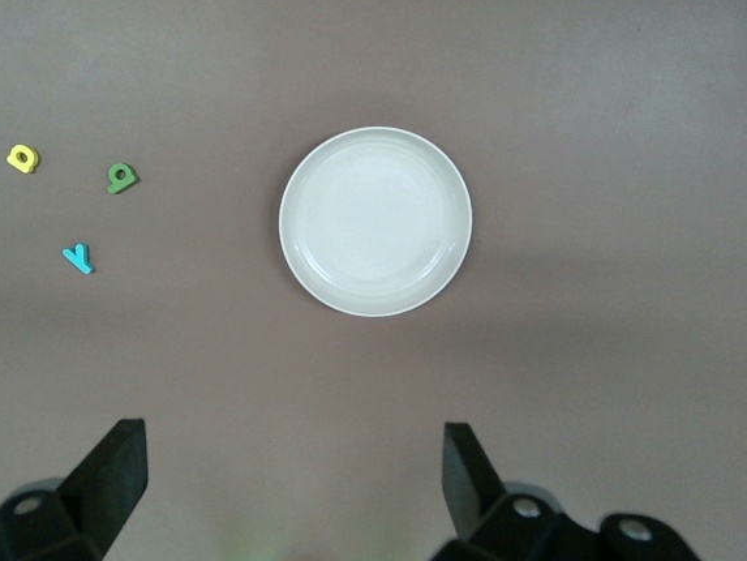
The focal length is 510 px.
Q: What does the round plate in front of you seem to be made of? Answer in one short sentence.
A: The plate seems to be made of glazed ceramic.
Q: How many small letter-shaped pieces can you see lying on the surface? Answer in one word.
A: Three
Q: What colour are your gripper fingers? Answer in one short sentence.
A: My gripper fingers are black.
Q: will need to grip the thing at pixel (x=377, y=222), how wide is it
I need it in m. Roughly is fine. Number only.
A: 0.20
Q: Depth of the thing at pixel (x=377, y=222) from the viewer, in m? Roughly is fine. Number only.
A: 0.54
